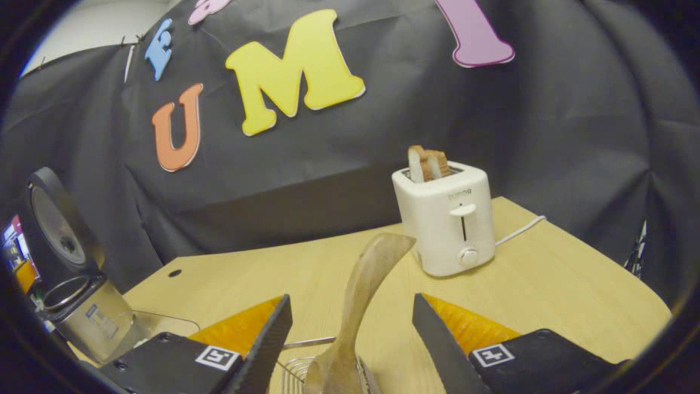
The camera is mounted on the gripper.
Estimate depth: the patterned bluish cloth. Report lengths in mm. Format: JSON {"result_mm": null}
